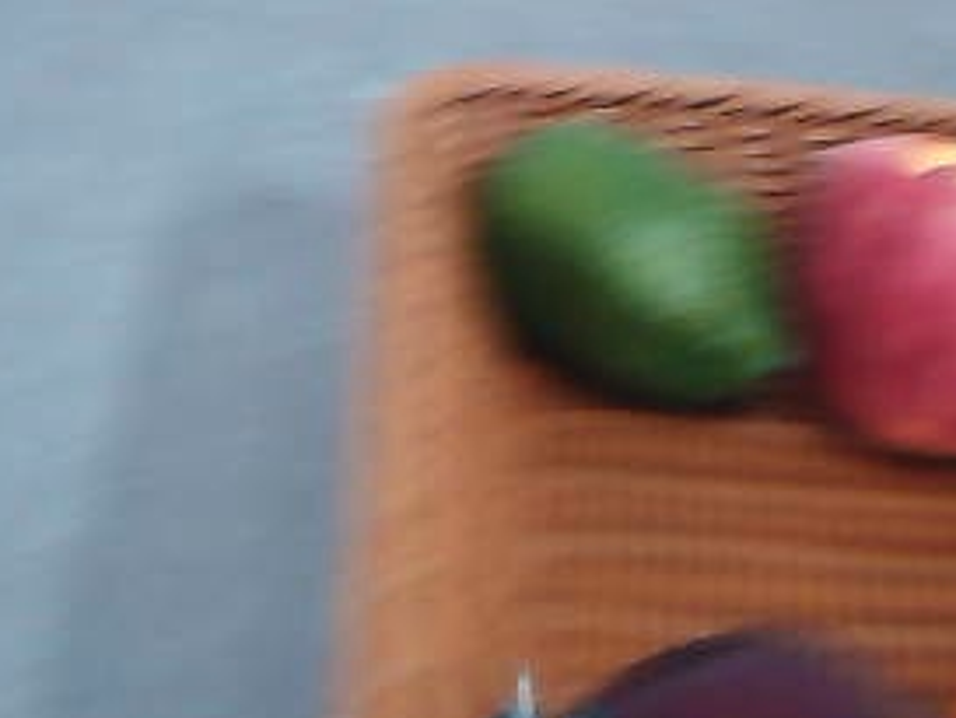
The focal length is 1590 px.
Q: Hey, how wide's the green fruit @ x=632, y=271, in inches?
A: About 2.1 in.
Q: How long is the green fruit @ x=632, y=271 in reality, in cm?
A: About 8.2 cm.
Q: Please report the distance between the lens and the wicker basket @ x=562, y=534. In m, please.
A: About 0.340 m.
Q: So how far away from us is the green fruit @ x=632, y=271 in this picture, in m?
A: About 0.353 m.
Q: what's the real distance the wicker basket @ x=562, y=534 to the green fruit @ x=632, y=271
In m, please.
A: About 0.061 m.
